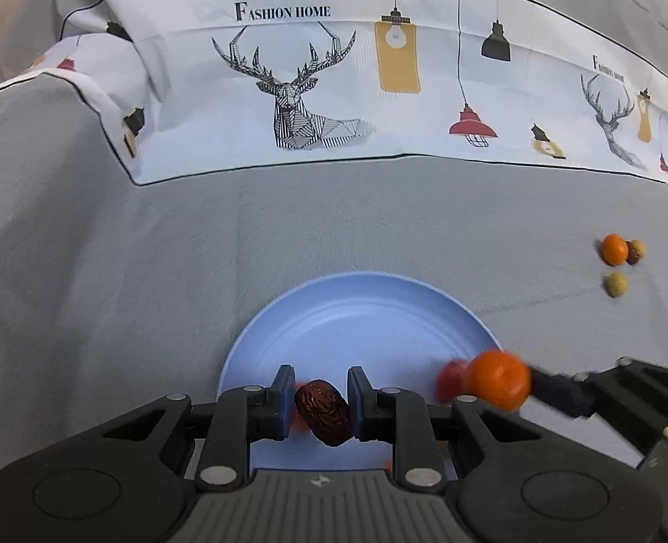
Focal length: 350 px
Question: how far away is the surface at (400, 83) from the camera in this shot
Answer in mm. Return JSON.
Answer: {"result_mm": 422}

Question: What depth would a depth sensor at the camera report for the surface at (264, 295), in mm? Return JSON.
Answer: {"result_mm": 264}

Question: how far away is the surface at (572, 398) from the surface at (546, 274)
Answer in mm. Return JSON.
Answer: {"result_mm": 200}

